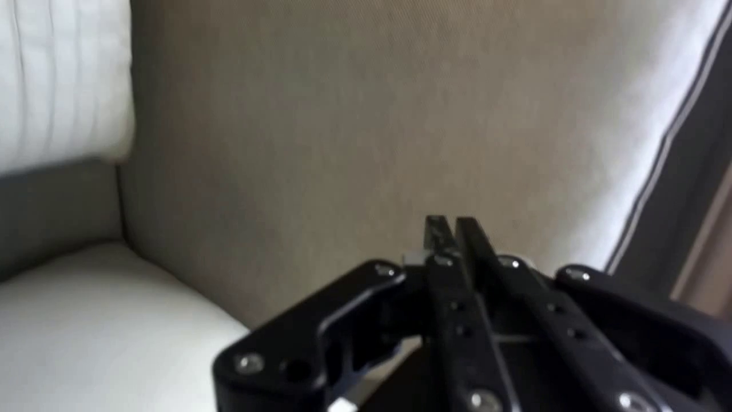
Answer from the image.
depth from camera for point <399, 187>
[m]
about 0.281 m
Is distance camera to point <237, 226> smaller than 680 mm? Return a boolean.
true
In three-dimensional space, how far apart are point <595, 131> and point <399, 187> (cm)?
about 13.2 cm
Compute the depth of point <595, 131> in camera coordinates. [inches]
about 10.7 in
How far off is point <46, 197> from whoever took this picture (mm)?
about 316 mm
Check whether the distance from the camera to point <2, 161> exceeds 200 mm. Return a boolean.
true
